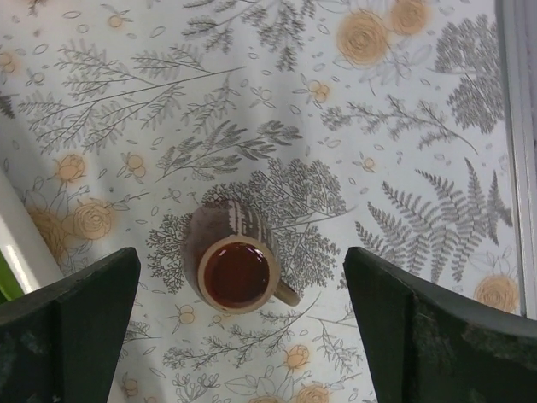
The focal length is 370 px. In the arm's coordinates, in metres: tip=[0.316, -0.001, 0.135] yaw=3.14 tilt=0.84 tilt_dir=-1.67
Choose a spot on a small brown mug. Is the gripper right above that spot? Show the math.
Small brown mug: at (230, 264)
Going straight down, the gripper lands at: (234, 242)
Gap right in the image ≈ -0.002 m
Gap up in the image ≈ -0.011 m
Image right, in the arm's axes = (cos(yaw), sin(yaw)) = (cos(3.14), sin(3.14)) = (-1.000, 0.002)
Image up, in the arm's axes = (-sin(yaw), cos(yaw)) = (-0.002, -1.000)
Move = gap right · image right + gap up · image up = -0.002 · (-1.000, 0.002) + (-0.011) · (-0.002, -1.000) = (0.002, 0.011) m
Goal = tip + move = (0.316, -0.001) + (0.002, 0.011) = (0.318, 0.010) m
Length of the move = √(0.002² + 0.011²) = 0.011 m
Lined up (within 0.02 m)? 0.011 < 0.02, so yes
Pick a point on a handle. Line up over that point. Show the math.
Handle: at (286, 294)
Going straight down, the gripper lands at: (234, 242)
Gap right in the image ≈ 0.044 m
Gap up in the image ≈ -0.051 m
Image right, in the arm's axes = (cos(yaw), sin(yaw)) = (cos(3.14), sin(3.14)) = (-1.000, 0.002)
Image up, in the arm's axes = (-sin(yaw), cos(yaw)) = (-0.002, -1.000)
Move = gap right · image right + gap up · image up = 0.044 · (-1.000, 0.002) + (-0.051) · (-0.002, -1.000) = (-0.044, 0.051) m
Goal = tip + move = (0.316, -0.001) + (-0.044, 0.051) = (0.272, 0.050) m
Length of the move = √((-0.044)² + 0.051²) = 0.067 m
Lined up to begin with (within 0.02 m)? 0.067 ≥ 0.02, so no
